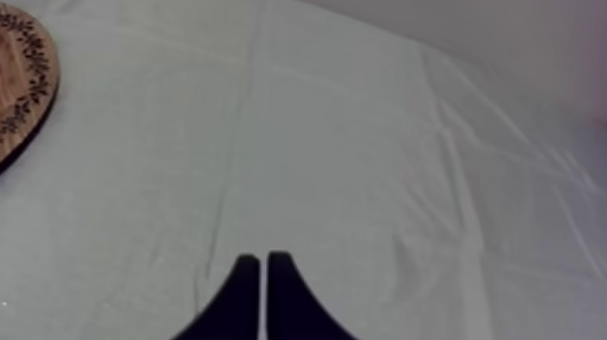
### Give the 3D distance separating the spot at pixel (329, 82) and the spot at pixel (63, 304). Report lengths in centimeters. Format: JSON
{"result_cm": 34.9}

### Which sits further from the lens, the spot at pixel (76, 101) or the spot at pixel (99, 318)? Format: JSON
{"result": "spot at pixel (76, 101)"}

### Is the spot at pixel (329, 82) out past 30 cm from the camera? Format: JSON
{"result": true}

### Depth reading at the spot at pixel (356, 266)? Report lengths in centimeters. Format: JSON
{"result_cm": 33.1}

